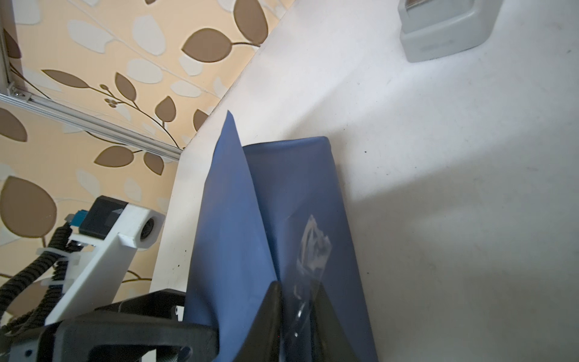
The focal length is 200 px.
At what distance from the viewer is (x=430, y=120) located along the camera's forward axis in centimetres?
13.8

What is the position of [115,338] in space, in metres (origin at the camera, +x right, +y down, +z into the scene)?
(-0.105, 0.088, 0.117)

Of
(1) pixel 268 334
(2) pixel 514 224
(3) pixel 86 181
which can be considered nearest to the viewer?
(1) pixel 268 334

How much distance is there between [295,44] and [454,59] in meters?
0.249

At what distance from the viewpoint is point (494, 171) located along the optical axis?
10.8cm

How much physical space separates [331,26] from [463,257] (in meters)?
0.275

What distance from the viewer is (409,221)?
0.132 m

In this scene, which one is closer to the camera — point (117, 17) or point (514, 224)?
point (514, 224)

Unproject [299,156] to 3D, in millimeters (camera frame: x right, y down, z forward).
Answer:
(3, -14, 147)

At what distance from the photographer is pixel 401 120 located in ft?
0.506

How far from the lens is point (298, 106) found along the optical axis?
10.37 inches

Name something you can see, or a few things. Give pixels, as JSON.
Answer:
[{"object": "clear tape strip", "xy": [313, 244]}]

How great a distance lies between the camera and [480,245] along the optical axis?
105 mm

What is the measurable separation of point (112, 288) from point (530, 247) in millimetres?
277

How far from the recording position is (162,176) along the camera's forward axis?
725mm

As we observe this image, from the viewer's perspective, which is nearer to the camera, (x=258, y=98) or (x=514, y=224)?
(x=514, y=224)

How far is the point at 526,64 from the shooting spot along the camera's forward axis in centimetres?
11.1

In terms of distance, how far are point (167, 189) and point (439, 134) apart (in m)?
0.810
